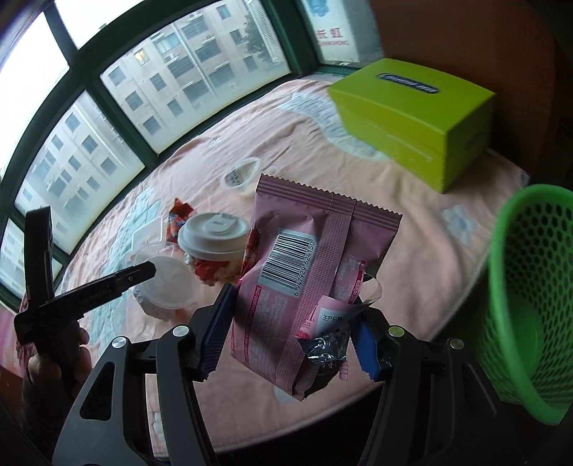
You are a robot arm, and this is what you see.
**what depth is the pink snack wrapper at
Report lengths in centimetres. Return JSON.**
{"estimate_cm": 9}

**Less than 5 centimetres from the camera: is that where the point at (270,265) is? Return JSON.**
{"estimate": false}

